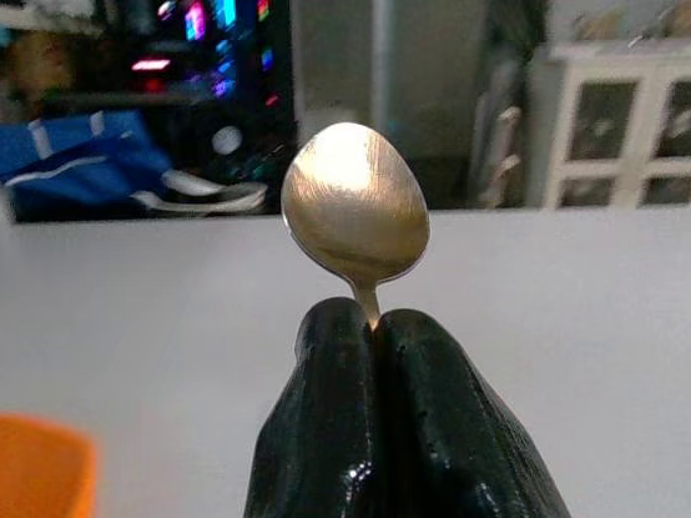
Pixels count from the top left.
Query: Is the metal spoon small enough across to fit a 10 centimetres opening? Answer yes or no.
Result: yes
Query: What is the distance between the camera and the metal spoon?
Result: about 12.5 centimetres
